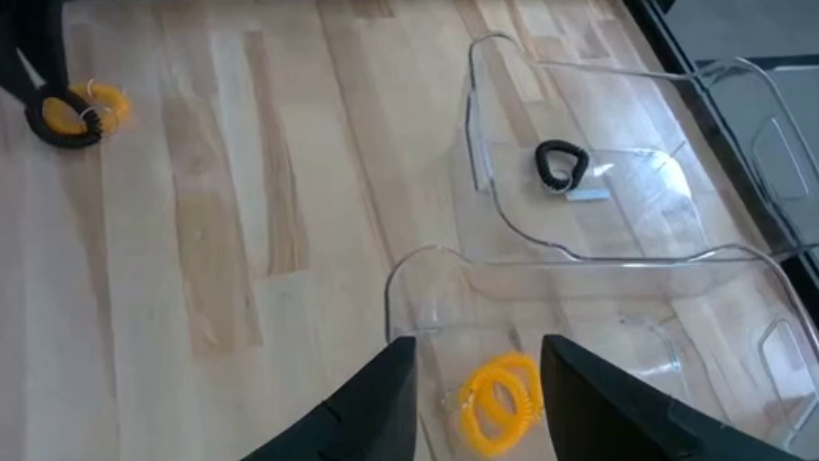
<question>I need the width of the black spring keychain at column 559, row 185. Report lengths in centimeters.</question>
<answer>That'd be about 4.6 cm.</answer>
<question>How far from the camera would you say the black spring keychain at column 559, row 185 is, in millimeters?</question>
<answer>The black spring keychain at column 559, row 185 sits about 434 mm away.</answer>
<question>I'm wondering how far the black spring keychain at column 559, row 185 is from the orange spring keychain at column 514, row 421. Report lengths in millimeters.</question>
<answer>Somewhere around 206 mm.</answer>
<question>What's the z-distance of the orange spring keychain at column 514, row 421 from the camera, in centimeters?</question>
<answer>Looks like 33.4 cm.</answer>
